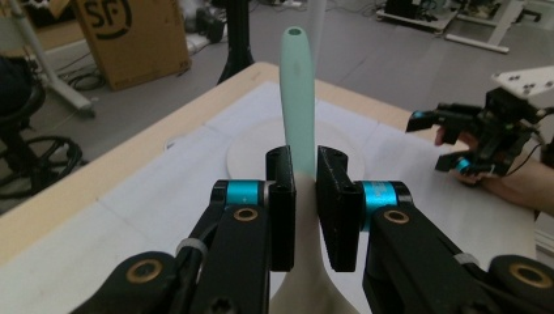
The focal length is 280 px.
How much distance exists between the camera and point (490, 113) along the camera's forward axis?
0.358 meters

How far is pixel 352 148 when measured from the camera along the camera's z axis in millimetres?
454

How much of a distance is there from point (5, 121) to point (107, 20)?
2.970 feet

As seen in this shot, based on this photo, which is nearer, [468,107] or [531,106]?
[531,106]

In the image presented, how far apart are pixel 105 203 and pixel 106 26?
1.510 meters

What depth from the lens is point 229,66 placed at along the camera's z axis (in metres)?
1.425

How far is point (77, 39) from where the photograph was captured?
7.168 feet

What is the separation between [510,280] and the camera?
5.2cm

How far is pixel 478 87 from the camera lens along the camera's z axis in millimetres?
1927

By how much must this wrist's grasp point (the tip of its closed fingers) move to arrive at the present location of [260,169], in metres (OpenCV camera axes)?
(-0.033, 0.010, 0.298)

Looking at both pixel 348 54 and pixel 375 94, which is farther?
pixel 348 54

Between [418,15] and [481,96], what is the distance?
4.176 feet

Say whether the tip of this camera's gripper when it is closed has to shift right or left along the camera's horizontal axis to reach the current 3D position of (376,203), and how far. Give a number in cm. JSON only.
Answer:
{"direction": "right", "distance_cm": 1.8}

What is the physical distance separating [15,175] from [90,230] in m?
1.091

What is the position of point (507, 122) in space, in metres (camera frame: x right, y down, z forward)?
(0.277, -0.042, 0.338)

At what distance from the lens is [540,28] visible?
292.2 centimetres

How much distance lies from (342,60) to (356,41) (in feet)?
1.395

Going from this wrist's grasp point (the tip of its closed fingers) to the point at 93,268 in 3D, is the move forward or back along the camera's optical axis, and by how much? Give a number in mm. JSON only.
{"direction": "forward", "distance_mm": 193}

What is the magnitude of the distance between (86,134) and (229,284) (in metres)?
1.669

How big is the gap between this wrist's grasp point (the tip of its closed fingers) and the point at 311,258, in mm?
32

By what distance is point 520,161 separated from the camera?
34.7 centimetres

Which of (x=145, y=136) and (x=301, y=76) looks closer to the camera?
(x=301, y=76)

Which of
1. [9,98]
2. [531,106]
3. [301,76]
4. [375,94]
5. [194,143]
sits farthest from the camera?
[375,94]

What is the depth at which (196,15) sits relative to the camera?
2.211 m

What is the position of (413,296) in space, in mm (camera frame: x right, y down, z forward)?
(25, 25, 51)

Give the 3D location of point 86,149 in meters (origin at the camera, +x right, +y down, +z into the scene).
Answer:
(-0.901, -0.034, 1.334)

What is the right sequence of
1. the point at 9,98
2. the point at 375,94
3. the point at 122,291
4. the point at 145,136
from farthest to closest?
the point at 375,94 > the point at 9,98 > the point at 145,136 > the point at 122,291
